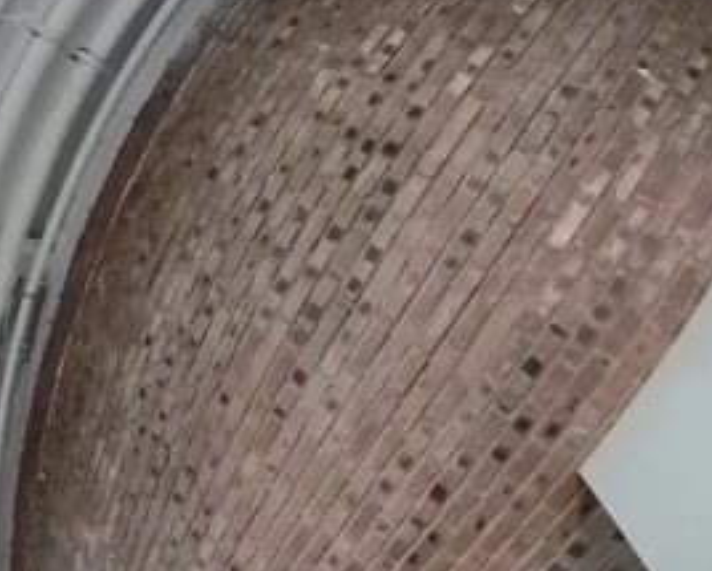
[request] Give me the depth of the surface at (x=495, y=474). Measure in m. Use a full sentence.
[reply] Measured from the camera, the surface at (x=495, y=474) is 0.826m away.
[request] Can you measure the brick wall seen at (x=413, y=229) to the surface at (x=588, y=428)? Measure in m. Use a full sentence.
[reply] The estimated distance from the surface at (x=588, y=428) to the brick wall seen at (x=413, y=229) is 0.630m.
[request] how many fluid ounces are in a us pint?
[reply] there are 16 us fluid ounces in a us pint.
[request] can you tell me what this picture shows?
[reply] it's a tilted view of a brown brick wall with scattered dark bricks, with pale pipe-like shapes at the left and a plain pale shape at the lower right.
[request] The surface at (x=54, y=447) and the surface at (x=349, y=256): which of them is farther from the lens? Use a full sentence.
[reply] Of the surface at (x=54, y=447) and the surface at (x=349, y=256), the more distant from the viewpoint is the surface at (x=54, y=447).
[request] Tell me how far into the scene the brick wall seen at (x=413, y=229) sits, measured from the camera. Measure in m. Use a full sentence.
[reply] The distance from the camera to the brick wall seen at (x=413, y=229) comes out to 1.014m.
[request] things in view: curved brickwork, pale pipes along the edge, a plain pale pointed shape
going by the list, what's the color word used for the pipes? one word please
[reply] pale
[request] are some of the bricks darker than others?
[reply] yes, some are darker
